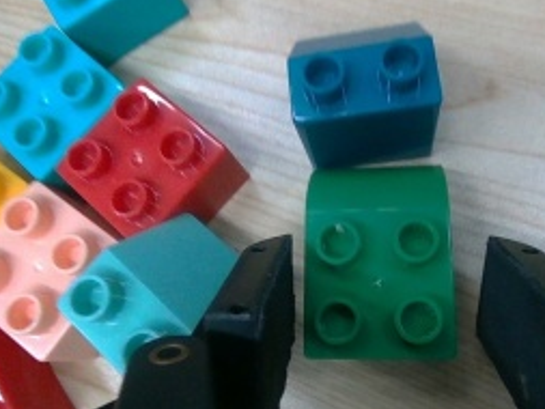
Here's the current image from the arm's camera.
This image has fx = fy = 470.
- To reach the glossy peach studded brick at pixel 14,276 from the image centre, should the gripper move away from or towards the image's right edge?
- away from
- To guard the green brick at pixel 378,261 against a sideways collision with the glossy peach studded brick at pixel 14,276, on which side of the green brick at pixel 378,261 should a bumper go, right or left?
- left
